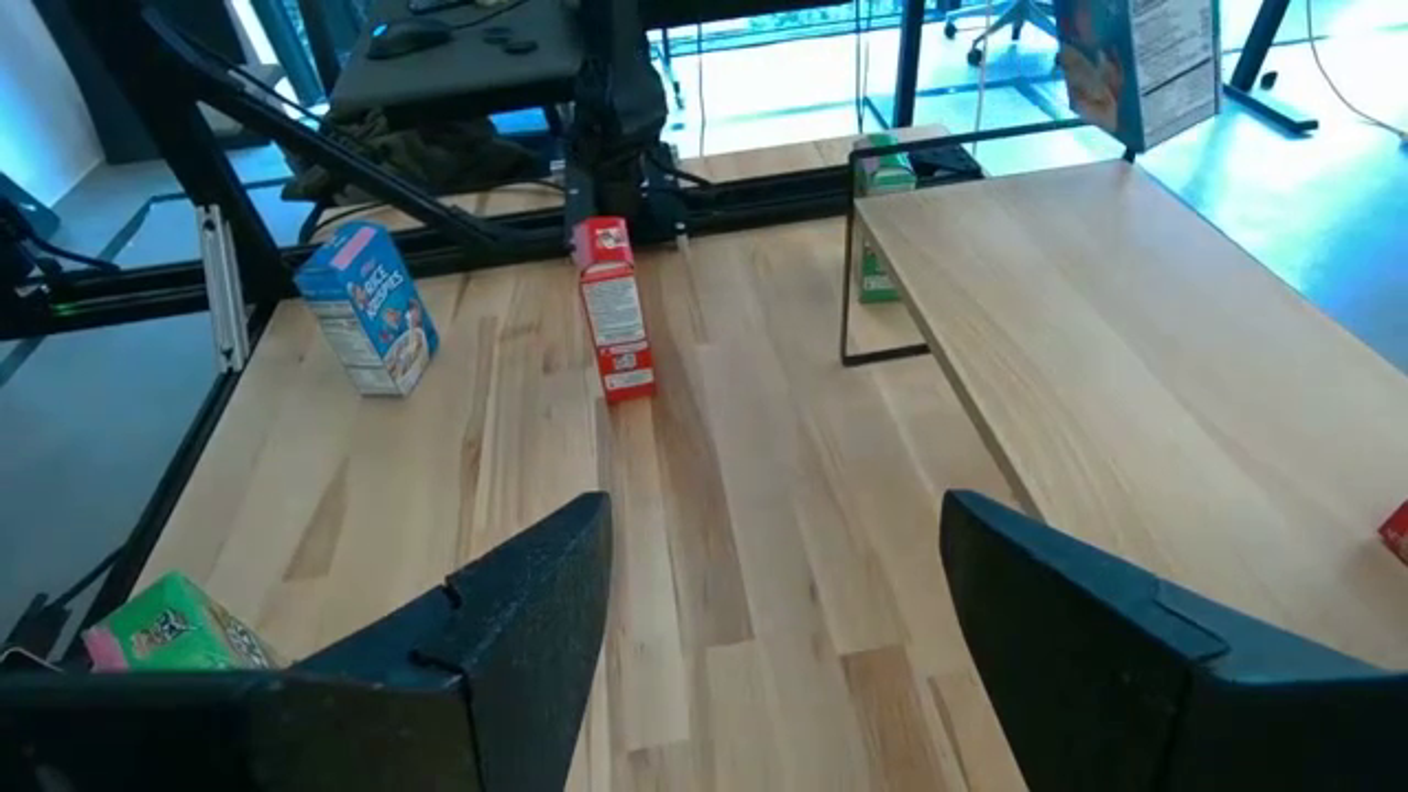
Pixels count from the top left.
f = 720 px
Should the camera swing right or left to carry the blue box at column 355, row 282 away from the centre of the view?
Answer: right
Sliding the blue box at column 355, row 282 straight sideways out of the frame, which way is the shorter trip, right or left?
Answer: left
